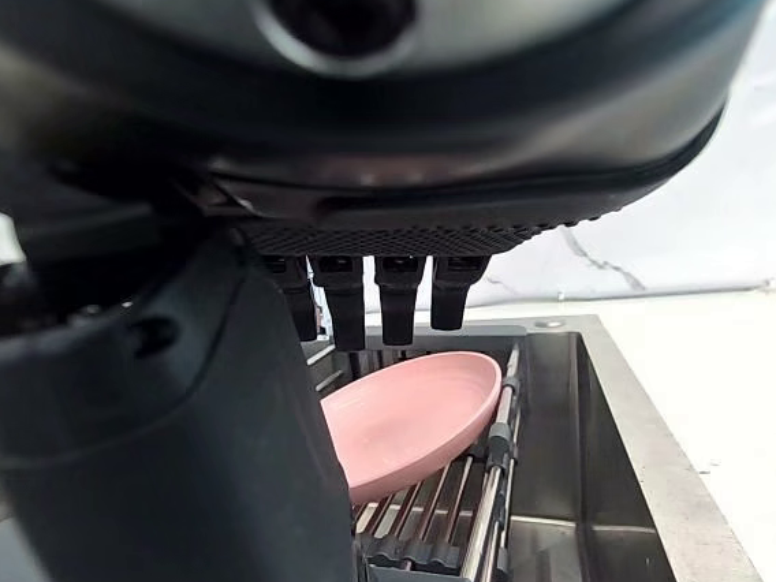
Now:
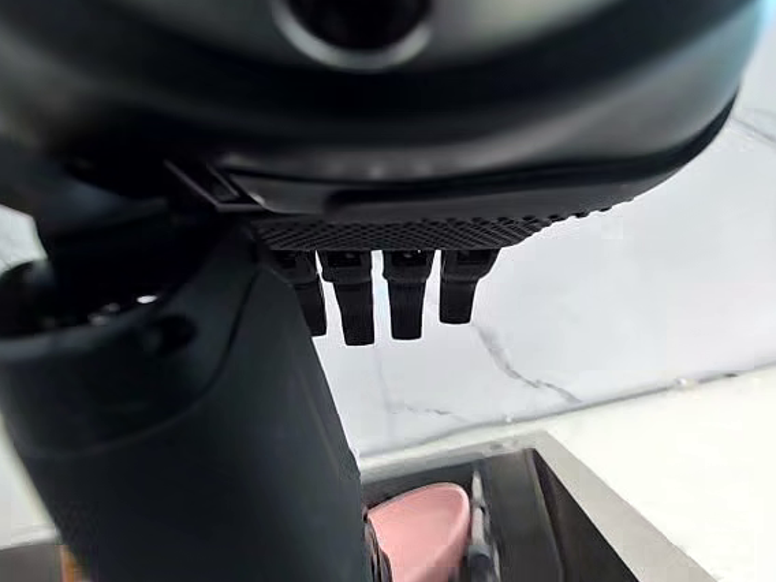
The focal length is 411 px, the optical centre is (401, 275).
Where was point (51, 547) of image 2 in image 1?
hidden
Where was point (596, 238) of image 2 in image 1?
hidden
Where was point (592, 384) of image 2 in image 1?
[663, 273]
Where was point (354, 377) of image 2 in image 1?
hidden
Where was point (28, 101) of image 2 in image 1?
on the gripper
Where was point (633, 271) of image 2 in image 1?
[755, 151]
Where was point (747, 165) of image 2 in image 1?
out of view
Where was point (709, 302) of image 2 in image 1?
out of view
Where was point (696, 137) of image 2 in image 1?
on the gripper
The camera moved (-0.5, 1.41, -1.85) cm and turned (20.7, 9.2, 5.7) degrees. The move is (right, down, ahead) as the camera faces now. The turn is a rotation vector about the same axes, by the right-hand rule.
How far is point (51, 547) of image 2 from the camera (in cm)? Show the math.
Match in image 1: hidden, so can't triangulate
Depth by eye ≈ 55.4 cm
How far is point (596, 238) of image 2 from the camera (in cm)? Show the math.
Match in image 1: hidden, so can't triangulate
Depth by eye ≈ 54.8 cm
